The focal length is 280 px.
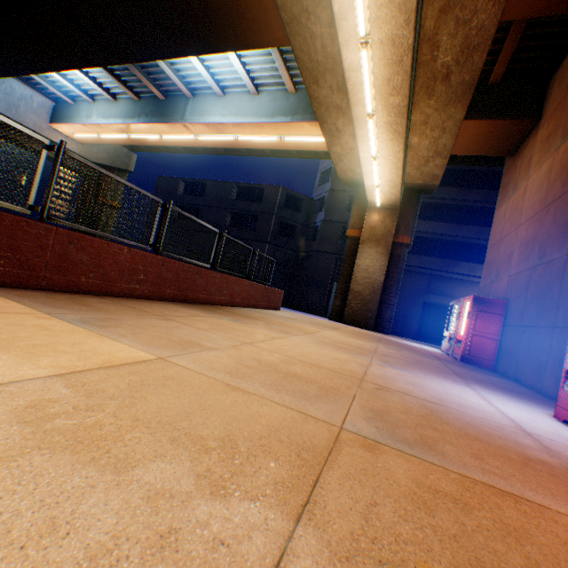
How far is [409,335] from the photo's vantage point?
2359 centimetres

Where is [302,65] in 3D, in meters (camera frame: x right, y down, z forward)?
(0.49, -5.84, 7.59)

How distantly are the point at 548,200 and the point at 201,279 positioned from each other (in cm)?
878

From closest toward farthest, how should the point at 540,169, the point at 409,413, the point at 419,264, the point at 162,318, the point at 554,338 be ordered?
the point at 409,413, the point at 162,318, the point at 554,338, the point at 540,169, the point at 419,264

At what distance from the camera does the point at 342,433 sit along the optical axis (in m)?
1.68

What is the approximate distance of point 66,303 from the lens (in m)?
3.59

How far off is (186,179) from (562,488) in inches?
1453

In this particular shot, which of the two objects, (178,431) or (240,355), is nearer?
(178,431)

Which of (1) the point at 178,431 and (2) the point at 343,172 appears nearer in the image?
(1) the point at 178,431

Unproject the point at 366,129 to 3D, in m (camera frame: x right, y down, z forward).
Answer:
(2.49, -4.69, 8.61)

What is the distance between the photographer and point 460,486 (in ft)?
4.58

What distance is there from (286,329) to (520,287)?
20.7ft

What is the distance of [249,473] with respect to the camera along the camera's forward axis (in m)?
1.13

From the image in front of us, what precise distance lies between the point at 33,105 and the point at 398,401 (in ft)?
77.9

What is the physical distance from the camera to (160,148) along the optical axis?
20.8 meters

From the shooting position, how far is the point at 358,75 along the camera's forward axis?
6.74 m

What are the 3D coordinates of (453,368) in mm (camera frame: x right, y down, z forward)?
(3743, 1866, 6254)

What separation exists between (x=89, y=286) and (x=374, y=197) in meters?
12.2

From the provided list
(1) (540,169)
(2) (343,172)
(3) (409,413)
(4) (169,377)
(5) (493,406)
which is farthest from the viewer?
(2) (343,172)

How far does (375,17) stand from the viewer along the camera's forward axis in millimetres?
5332

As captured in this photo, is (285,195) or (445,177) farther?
(285,195)

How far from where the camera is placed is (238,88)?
41.5 feet

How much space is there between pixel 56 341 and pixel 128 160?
25.1 meters
